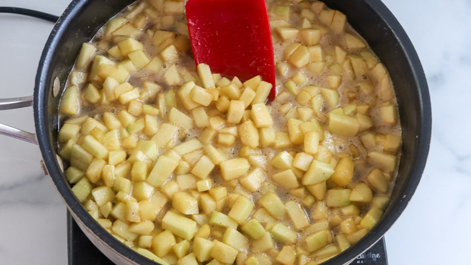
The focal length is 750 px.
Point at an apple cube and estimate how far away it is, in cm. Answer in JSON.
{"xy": [179, 225], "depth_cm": 50.6}
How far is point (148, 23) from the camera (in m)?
0.588
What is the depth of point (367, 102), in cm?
56.5
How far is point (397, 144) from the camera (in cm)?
54.4
